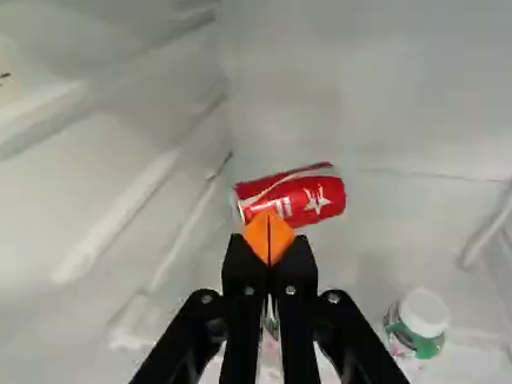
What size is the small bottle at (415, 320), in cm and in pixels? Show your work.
Actual size: about 6.1 cm
Edges: (412, 356), (419, 287)
Size in pixels = sqrt((419 - 412)^2 + (356 - 287)^2) = 69 px
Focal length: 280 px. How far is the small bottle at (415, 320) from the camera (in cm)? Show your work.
Depth = focal length * actual size / size in pixels = 280 * 6.1 / 69 = 24.8 cm
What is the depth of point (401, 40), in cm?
29.4
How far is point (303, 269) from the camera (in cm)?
14.0
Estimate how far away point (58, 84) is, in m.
0.14
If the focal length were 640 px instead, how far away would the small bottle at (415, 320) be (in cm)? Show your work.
Depth = focal length * actual size / size in pixels = 640 * 6.1 / 69 = 56.6 cm
